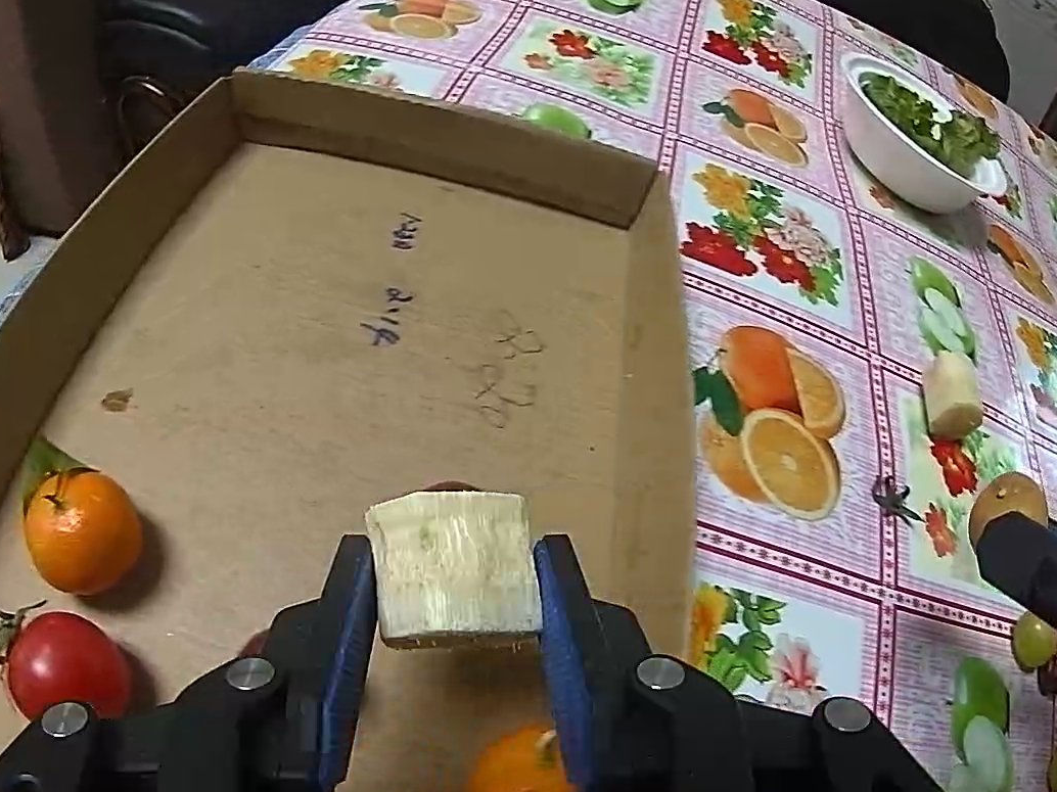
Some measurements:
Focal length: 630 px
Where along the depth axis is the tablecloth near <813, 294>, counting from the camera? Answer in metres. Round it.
0.27 m from the camera.
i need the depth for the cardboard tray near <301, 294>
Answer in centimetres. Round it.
The camera is 23 cm from the cardboard tray near <301, 294>.
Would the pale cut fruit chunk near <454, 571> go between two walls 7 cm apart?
yes
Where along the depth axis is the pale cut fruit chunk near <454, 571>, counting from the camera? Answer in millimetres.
Close to 105 mm.
